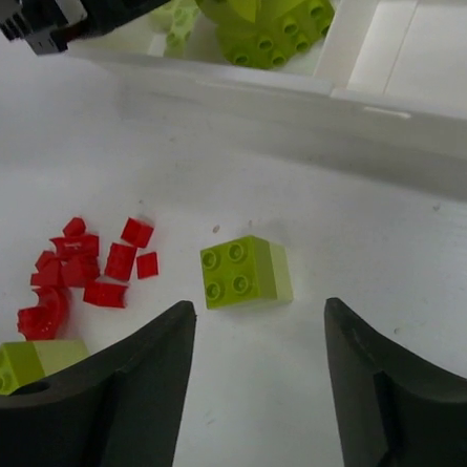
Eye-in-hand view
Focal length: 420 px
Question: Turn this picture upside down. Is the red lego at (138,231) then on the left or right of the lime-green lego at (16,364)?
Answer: left

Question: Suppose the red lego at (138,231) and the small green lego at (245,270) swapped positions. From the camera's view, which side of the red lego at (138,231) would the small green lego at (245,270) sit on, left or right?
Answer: left

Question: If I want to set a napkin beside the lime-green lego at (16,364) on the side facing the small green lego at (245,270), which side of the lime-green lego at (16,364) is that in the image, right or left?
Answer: right

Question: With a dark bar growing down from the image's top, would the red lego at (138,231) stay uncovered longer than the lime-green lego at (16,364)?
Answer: no

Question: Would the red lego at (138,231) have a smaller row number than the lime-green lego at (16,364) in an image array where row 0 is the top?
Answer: yes

